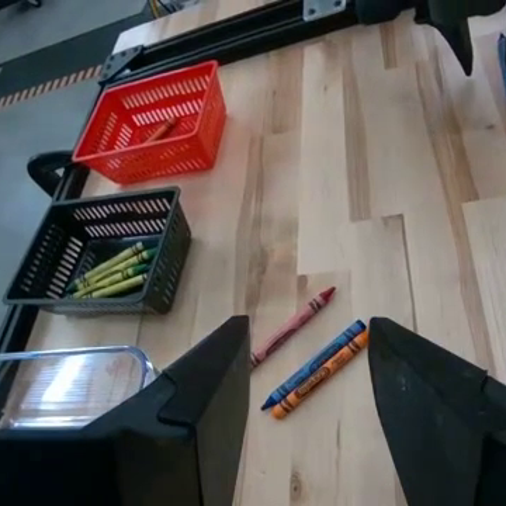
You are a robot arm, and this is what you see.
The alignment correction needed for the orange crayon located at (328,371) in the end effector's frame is 2.9 cm right and 12.4 cm down.
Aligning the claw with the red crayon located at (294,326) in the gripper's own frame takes 0.7 cm right and 10.9 cm down.
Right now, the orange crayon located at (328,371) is 21.2 cm from the gripper tips.
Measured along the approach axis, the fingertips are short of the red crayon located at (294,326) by 20.5 cm.
